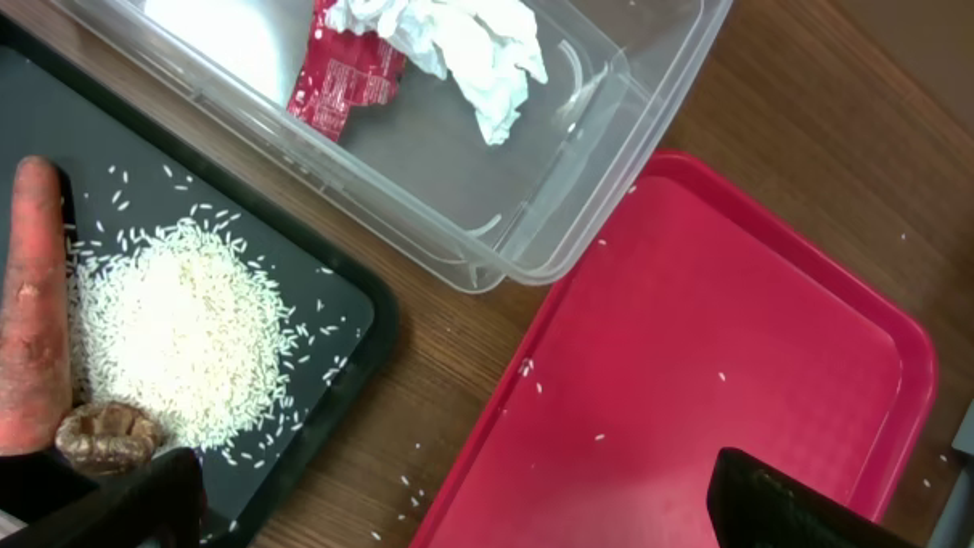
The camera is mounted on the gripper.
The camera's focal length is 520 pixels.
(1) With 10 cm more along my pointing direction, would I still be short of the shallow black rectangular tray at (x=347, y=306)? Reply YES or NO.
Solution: YES.
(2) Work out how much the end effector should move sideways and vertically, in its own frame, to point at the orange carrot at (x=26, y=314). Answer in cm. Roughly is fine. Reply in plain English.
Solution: To center the orange carrot at (x=26, y=314) on the tool axis, the gripper moves 21 cm to the left and 5 cm down.
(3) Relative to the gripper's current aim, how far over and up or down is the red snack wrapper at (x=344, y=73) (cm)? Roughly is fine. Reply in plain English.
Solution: Pointing the fingers straight at the red snack wrapper at (x=344, y=73) calls for a shift of 6 cm to the left and 5 cm up.
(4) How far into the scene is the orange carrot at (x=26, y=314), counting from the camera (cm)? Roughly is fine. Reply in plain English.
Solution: From the lens, the orange carrot at (x=26, y=314) is about 25 cm away.
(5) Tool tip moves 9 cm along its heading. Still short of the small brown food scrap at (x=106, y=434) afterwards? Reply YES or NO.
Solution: YES.
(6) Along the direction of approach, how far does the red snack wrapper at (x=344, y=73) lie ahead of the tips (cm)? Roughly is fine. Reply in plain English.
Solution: The red snack wrapper at (x=344, y=73) lies ahead of the gripper tips, along the gripper axis, by 24 cm.
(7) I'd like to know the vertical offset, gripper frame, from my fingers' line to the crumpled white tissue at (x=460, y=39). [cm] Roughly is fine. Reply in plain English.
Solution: On the wrist cam picture, the crumpled white tissue at (x=460, y=39) is away from where the fingers aim, vertically, by 7 cm up.
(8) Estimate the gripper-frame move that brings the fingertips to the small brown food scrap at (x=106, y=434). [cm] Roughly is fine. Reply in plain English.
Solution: The hand-frame displacement from the fingertips to the small brown food scrap at (x=106, y=434) is 17 cm to the left, 10 cm down and 13 cm forward.
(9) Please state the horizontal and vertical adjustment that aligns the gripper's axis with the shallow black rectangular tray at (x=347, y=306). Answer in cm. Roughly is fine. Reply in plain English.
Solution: The in-plane displacement from the gripper axis to the shallow black rectangular tray at (x=347, y=306) amounts to 7 cm to the left and 7 cm down.
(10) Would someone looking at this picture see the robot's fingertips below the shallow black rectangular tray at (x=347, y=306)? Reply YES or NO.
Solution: YES.
